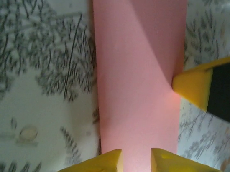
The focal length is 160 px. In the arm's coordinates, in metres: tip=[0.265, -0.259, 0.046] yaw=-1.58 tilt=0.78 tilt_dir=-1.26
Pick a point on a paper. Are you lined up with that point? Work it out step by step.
Paper: at (137, 80)
Where the gripper would land if lowered straight down: (107, 138)
Error right in the image ≈ 0.028 m
Error up in the image ≈ 0.039 m
Image right, in the arm's axes = (cos(yaw), sin(yaw)) = (cos(-1.58), sin(-1.58)) = (-0.009, -1.000)
Image up, in the arm's axes = (-sin(yaw), cos(yaw)) = (1.000, -0.009)
Move = error right * image right + error up * image up = 0.028 * (-0.009, -1.000) + 0.039 * (1.000, -0.009) = (0.039, -0.028) m
Target = tip + move = (0.265, -0.259) + (0.039, -0.028) = (0.304, -0.287) m
Distance to move = sqrt(0.039^2 + (-0.028)^2) = 0.048 m
Lined up (within 0.02 m)? 0.048 >= 0.02, so no
